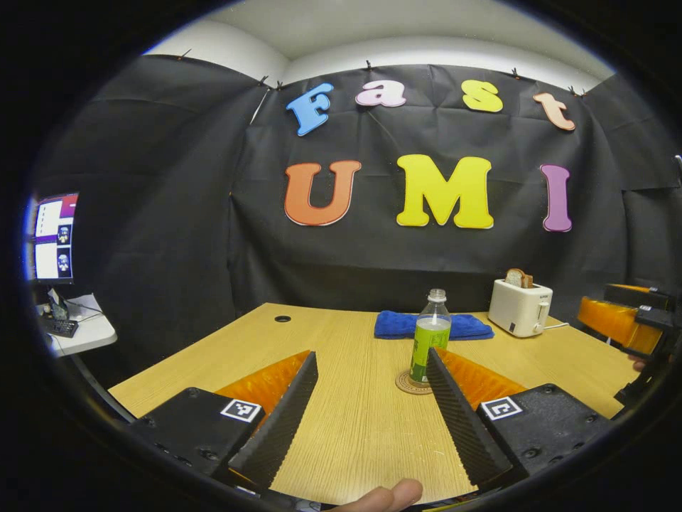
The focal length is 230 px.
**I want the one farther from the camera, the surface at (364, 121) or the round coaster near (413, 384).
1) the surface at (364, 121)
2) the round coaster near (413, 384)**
1

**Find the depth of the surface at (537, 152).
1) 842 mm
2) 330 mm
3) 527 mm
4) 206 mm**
3

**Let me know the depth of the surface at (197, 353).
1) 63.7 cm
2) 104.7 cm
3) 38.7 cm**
3

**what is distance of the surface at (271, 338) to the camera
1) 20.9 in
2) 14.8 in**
1

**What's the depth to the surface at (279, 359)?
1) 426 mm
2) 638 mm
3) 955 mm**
1

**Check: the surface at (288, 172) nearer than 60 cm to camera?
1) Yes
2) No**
2

